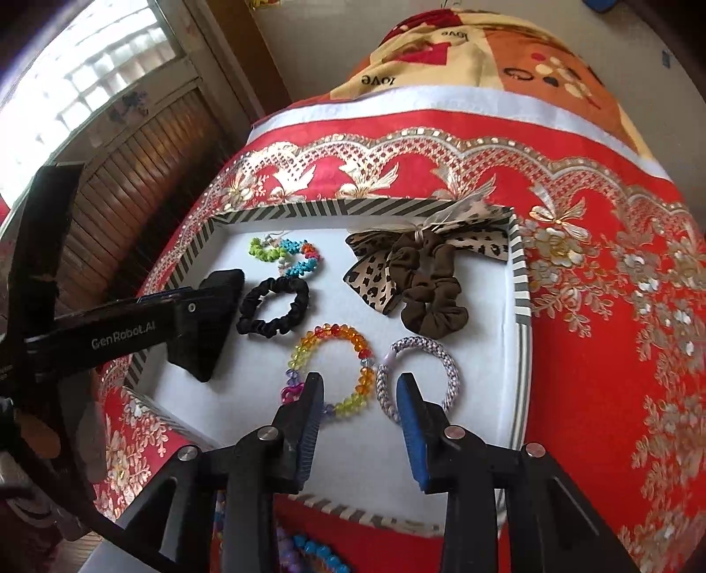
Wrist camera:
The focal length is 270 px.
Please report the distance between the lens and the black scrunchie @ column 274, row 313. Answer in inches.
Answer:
I'd say 9.0 in.
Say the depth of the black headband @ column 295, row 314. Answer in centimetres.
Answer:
About 21.1 cm.
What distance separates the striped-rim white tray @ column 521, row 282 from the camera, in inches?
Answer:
Looks like 6.0 in.
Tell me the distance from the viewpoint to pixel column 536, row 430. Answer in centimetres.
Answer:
It's about 13.4 cm away.
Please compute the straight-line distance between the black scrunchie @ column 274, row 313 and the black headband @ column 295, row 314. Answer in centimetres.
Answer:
Straight line: 2.9 cm.
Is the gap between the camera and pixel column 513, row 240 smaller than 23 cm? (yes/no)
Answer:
Yes.
